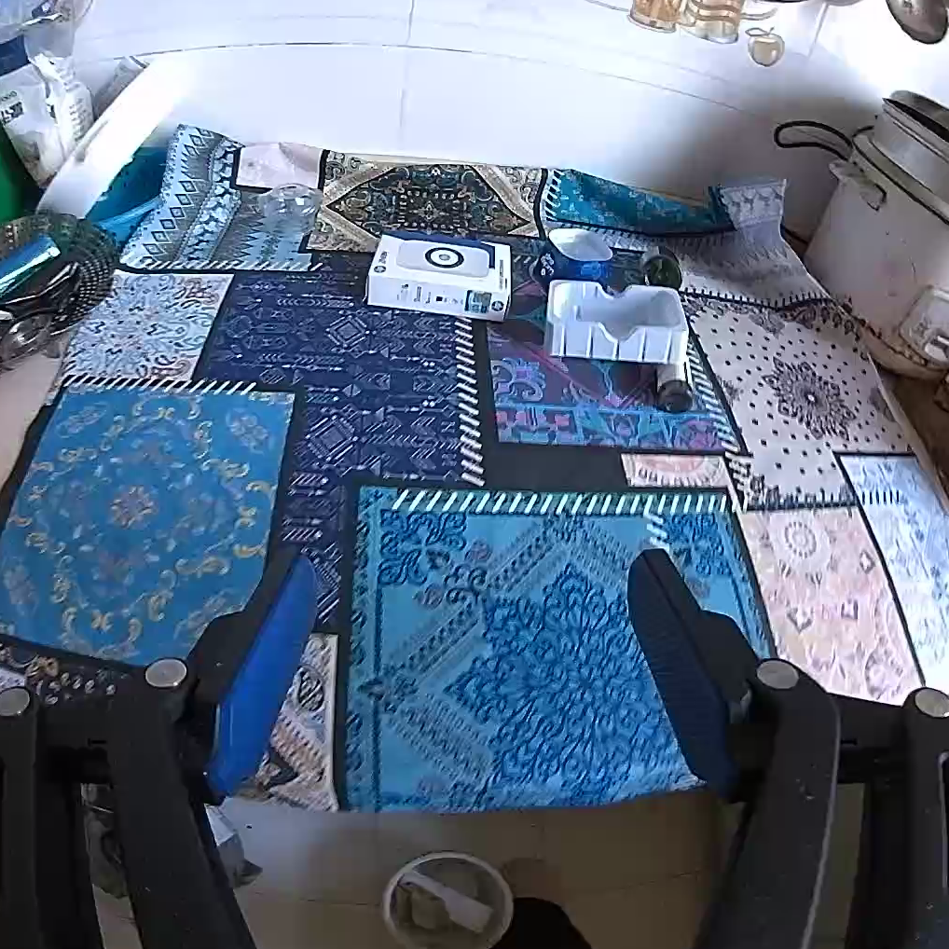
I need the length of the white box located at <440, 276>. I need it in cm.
11.2 cm

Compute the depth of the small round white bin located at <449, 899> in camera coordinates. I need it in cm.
62.4 cm

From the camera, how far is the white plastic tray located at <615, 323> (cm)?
43.4 cm

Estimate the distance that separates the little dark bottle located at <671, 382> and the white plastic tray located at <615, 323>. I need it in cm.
6.5 cm

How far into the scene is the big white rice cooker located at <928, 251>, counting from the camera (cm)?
40.7 cm

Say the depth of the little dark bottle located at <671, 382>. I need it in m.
0.409 m

